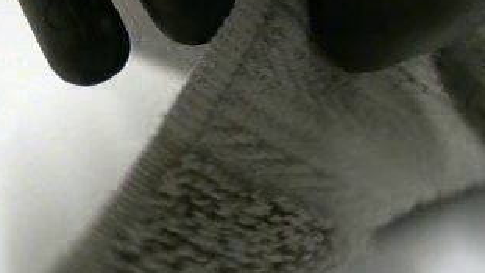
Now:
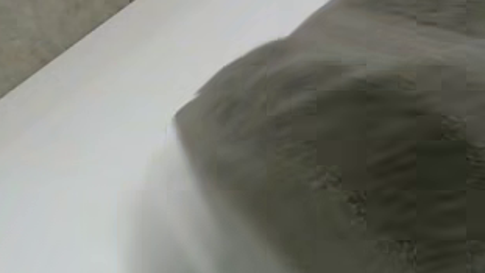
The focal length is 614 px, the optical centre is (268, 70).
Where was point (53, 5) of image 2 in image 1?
out of view
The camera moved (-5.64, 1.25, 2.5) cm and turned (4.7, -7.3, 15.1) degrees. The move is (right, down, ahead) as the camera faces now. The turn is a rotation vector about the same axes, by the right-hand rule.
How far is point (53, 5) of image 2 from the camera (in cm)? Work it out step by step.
Match in image 1: out of view, so can't triangulate
Depth: about 61.3 cm
